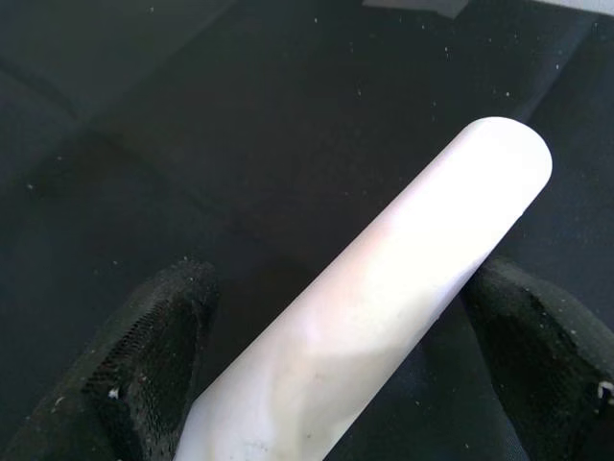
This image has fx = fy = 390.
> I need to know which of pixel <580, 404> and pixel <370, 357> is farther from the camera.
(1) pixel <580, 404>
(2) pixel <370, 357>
2
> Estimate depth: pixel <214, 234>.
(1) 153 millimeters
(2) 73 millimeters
1
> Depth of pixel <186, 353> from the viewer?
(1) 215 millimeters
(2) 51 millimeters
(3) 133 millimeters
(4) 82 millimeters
4
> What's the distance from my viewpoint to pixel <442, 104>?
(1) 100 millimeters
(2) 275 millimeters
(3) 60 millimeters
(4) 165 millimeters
4
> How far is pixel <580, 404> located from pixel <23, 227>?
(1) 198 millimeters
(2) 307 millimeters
1
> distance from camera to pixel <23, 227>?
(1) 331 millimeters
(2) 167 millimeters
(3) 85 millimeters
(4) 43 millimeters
2
